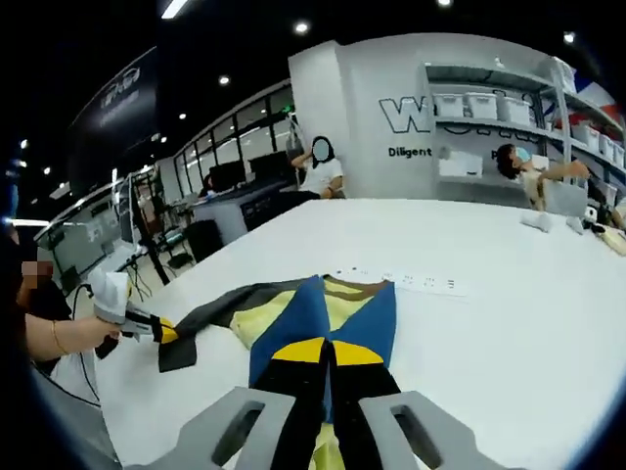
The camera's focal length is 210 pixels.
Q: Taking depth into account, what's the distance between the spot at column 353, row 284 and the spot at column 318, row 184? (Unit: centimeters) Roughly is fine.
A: 184cm
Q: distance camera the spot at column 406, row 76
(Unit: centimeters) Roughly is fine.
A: 169cm
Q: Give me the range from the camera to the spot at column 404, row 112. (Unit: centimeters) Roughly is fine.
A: 194cm
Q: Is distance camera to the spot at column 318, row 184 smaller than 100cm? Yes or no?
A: no
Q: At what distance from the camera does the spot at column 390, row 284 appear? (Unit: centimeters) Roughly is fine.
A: 36cm
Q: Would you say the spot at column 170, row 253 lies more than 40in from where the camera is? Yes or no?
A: yes
